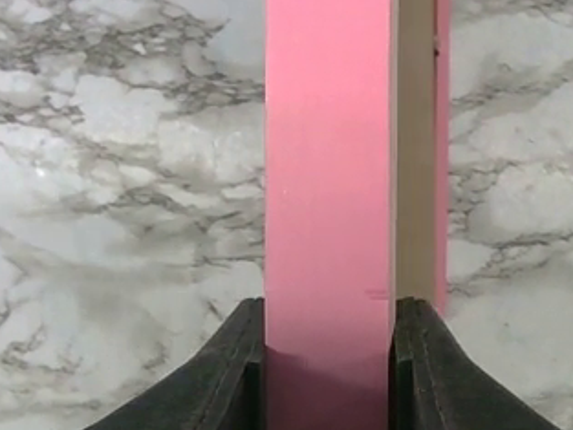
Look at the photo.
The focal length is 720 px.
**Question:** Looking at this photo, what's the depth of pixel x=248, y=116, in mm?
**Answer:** about 452 mm

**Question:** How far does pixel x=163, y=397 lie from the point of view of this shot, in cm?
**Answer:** about 9.4 cm

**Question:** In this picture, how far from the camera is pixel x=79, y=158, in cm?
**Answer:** about 46.8 cm

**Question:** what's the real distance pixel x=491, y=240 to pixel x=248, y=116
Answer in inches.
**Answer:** about 6.7 in

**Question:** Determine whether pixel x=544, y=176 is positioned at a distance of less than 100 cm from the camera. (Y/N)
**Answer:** Y

